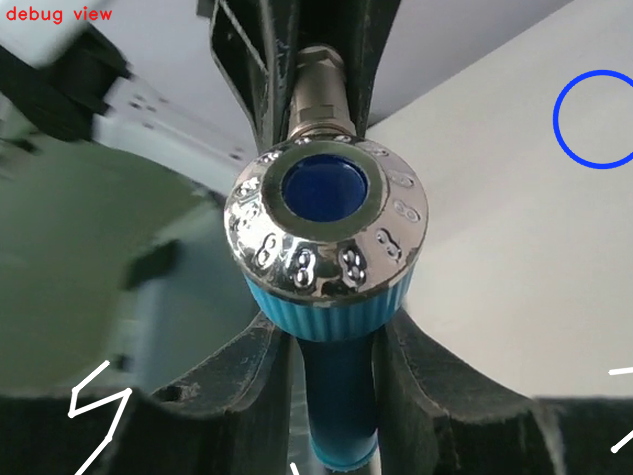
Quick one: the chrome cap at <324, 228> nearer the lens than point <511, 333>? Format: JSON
{"value": true}

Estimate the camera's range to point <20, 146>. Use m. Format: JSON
{"value_m": 0.782}

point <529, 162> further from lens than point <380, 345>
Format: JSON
{"value": true}

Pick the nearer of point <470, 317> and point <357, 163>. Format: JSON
{"value": "point <357, 163>"}

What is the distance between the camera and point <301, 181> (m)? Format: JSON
{"value_m": 0.096}

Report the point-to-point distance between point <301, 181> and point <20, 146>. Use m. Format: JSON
{"value_m": 0.842}

